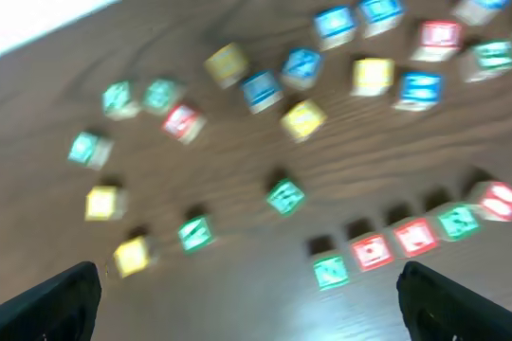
> On a round trip from its current spot to the red-framed cube at <371, 250> and back, does the gripper's outbound leg head left in the camera view?
No
> Trimming the picture strip by strip from its top, does the yellow-faced cube at <303, 118> survive longer than the red-framed cube at <371, 250>?
No
